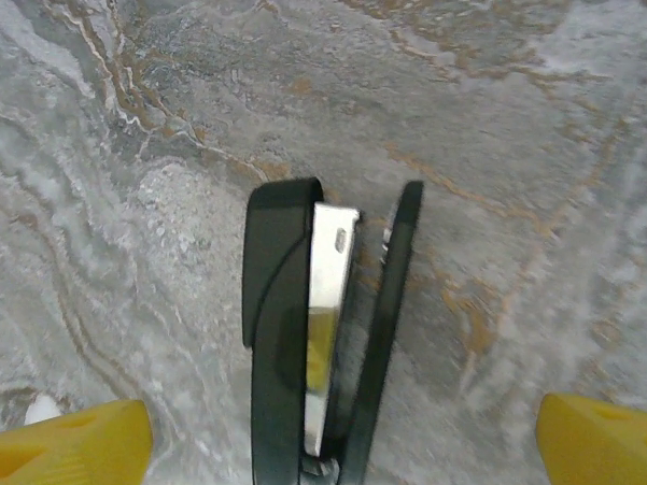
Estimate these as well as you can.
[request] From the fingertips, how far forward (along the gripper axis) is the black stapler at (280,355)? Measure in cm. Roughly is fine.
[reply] 5 centimetres.
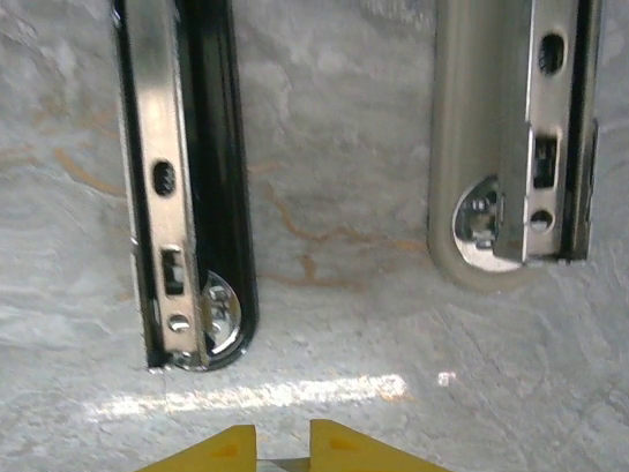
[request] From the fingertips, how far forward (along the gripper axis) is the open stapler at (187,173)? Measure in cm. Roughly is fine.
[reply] 4 centimetres.
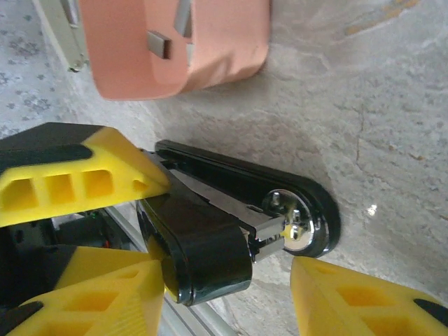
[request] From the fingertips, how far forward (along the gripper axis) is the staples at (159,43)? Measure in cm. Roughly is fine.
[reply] 13 centimetres.
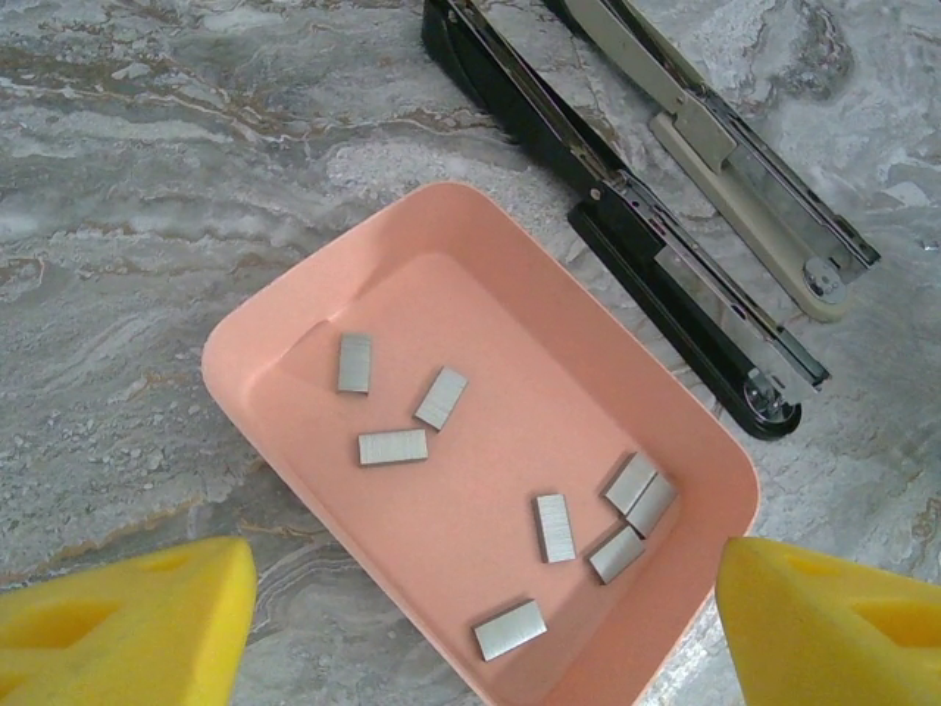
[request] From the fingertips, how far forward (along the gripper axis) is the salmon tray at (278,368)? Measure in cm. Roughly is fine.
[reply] 14 centimetres.
